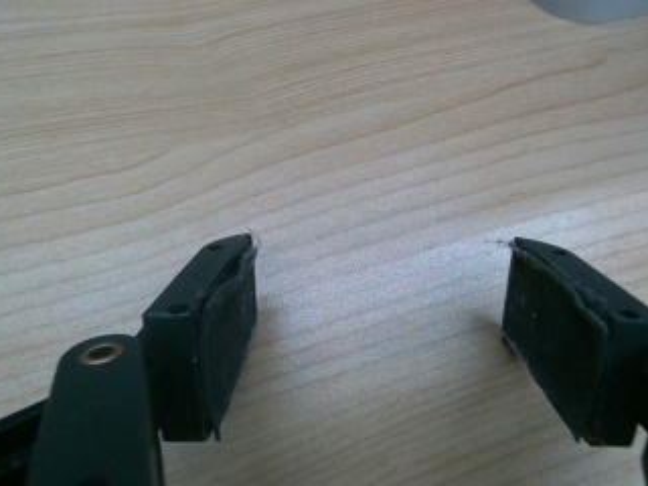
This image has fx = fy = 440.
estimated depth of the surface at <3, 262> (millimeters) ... 118
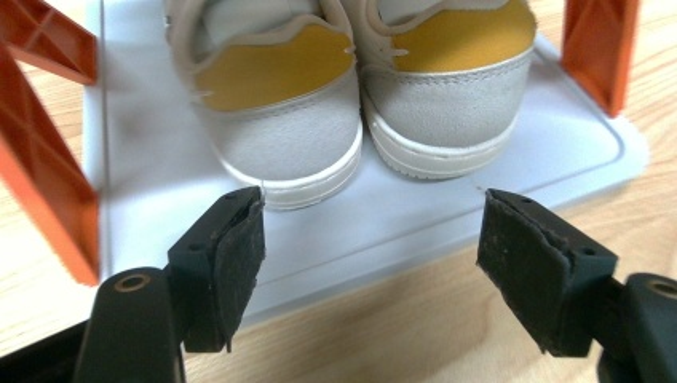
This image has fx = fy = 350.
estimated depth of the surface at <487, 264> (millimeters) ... 94
